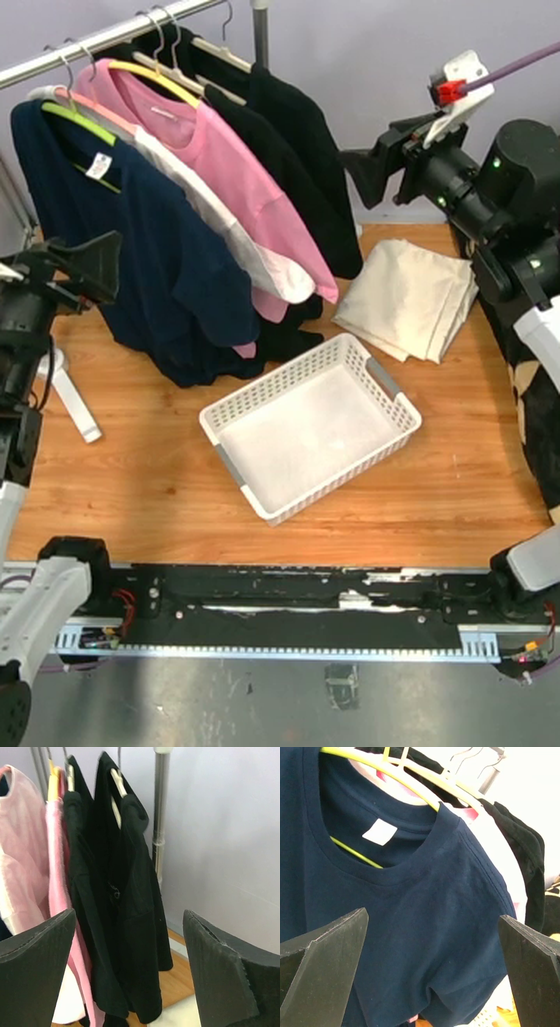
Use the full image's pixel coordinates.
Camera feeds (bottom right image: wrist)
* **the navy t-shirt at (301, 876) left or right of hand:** left
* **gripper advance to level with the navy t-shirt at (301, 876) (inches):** 4.7
